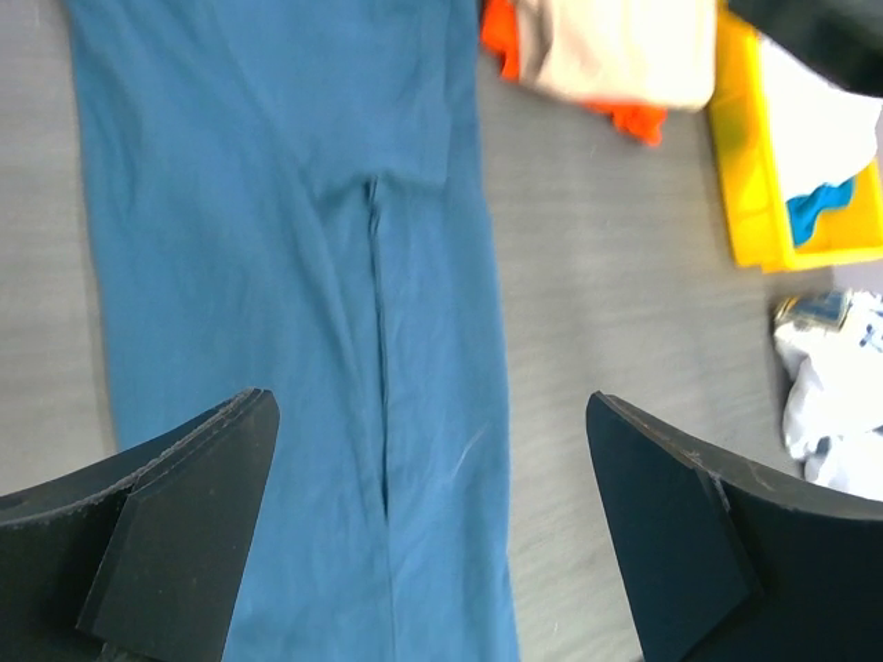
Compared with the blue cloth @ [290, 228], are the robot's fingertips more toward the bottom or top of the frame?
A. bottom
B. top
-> A
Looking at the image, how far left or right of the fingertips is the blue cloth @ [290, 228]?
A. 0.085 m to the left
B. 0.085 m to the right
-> A
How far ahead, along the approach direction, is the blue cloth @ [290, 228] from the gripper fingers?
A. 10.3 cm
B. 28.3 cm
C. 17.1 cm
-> C
